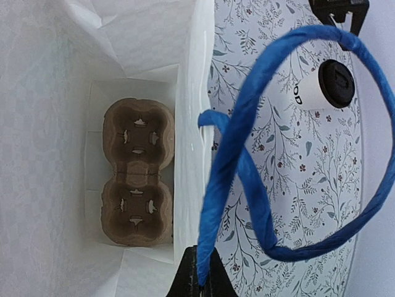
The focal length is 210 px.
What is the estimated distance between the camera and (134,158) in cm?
29.0

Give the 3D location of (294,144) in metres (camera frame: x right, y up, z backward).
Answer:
(0.195, 0.005, -0.399)

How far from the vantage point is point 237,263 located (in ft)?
1.20

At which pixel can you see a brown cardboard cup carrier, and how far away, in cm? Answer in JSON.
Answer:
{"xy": [137, 174], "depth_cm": 28.6}

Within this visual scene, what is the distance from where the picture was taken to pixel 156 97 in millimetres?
334

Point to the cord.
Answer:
(231, 142)

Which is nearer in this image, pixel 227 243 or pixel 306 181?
pixel 227 243

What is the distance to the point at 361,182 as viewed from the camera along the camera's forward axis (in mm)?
449

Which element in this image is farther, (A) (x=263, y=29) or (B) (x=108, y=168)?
(A) (x=263, y=29)

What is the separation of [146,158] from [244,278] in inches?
12.26

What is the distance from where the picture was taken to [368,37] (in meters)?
0.41

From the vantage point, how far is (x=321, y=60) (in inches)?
16.98

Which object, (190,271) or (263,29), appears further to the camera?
(263,29)

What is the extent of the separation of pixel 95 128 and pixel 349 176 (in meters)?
0.58

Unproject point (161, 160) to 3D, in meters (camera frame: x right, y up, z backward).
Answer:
(-0.052, -0.019, -0.291)

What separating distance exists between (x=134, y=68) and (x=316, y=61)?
41.5 centimetres

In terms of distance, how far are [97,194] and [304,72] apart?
1.591 ft

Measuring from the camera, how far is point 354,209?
0.44 meters

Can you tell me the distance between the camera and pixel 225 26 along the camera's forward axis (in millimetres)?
378
